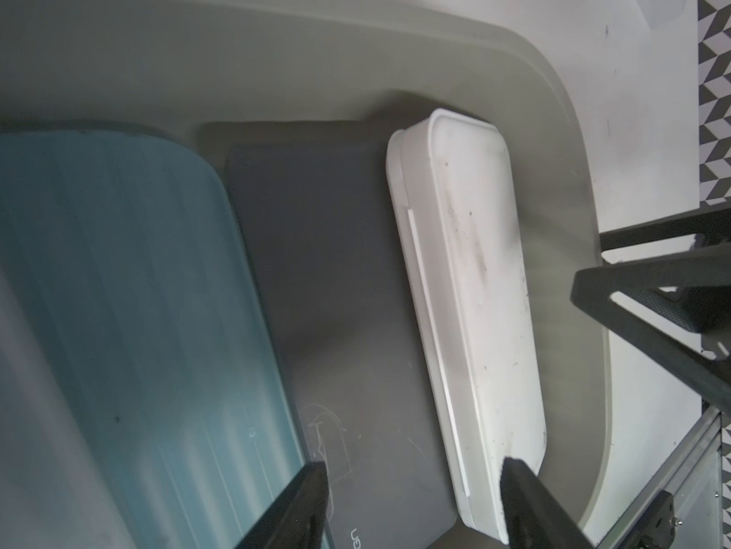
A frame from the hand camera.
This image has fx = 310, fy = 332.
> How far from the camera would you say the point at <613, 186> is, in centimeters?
30.9
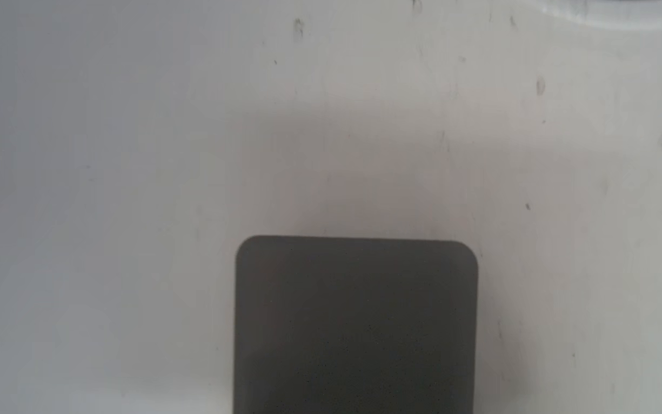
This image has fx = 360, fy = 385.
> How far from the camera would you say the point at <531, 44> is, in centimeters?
12.1
